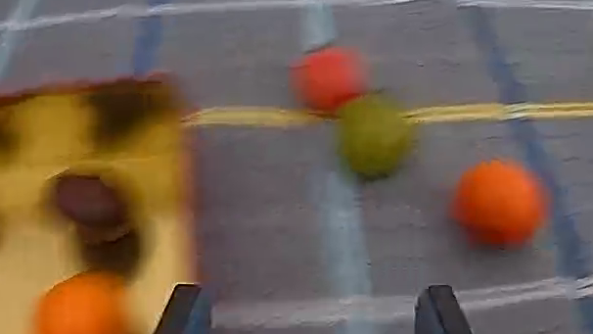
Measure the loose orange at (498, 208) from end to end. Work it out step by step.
Actual size ≈ 3.8 cm
Endpoints: (491, 247), (509, 160)
Apparent size = sqrt((509 - 491)^2 + (247 - 160)^2) = 89 px
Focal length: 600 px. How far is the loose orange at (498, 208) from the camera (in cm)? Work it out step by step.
Depth = focal length * actual size / apparent size = 600 * 3.8 / 89 = 25.6 cm
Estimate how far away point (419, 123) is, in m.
0.31
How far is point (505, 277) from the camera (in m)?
0.24
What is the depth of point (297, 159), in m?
0.29
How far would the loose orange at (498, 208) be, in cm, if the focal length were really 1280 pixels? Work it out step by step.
Depth = focal length * actual size / apparent size = 1280 * 3.8 / 89 = 54.7 cm
